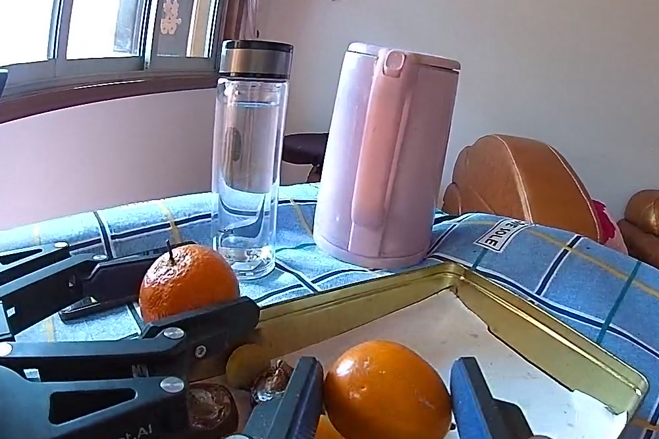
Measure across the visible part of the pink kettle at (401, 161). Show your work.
Physical size ≈ 12.5 cm
Edges: (326, 149), (442, 169)
Size in the image = √((442 − 326)² + (169 − 149)²) = 118 px
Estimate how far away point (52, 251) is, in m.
0.14
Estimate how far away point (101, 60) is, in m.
1.08
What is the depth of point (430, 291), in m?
0.34
